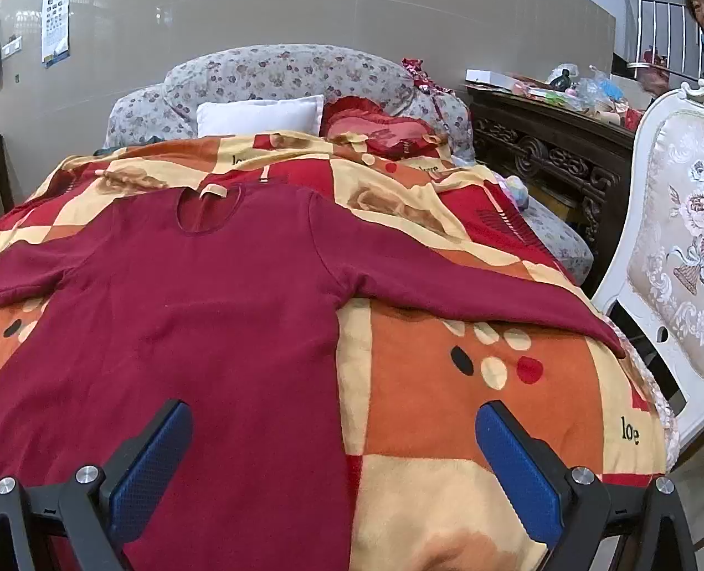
> I'm checking: the surface at (217, 461) further than 4.7 inches from the camera?
yes
> Estimate the camera's range to the surface at (95, 357). Report lengths in inches. No need to be exact.
9 inches
> Is the surface at (539, 404) at less than 15 inches from the camera?
yes
> What is the depth value of the surface at (456, 554) in inches? No need to be exact.
6 inches
> Which is the far one, the surface at (135, 502) or the surface at (205, 267)?
the surface at (205, 267)
> What's the camera depth reading for the surface at (553, 411) in inches? No need to be exact.
10 inches
> Could you tell me how far apart the surface at (205, 267) and the surface at (95, 357) really are in inches? No need to be exact.
6 inches
> From the surface at (456, 554), how far is the surface at (217, 461) in inches? No need to be exact.
7 inches
